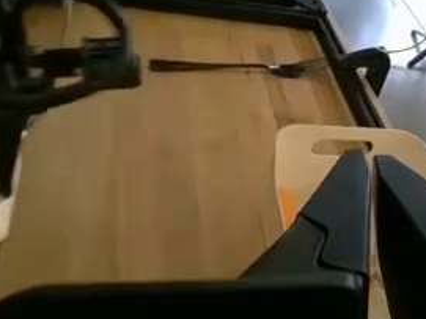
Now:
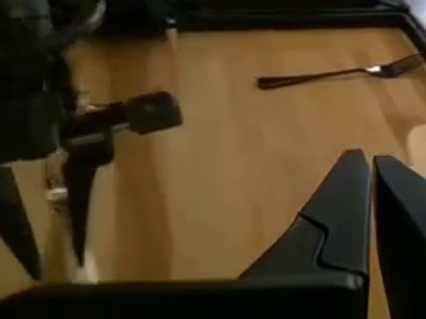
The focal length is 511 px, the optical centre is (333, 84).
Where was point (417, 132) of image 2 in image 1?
[287, 131]
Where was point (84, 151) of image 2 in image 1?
moved
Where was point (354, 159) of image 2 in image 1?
on the gripper
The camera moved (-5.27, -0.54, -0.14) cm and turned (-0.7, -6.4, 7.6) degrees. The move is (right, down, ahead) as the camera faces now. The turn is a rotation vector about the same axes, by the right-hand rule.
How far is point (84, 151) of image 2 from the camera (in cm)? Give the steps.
In image 1: it moved, so can't triangulate
Estimated depth ≈ 30.2 cm
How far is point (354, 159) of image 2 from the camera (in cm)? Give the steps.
In image 1: it moves with the camera, so can't triangulate
Estimated depth ≈ 9.7 cm
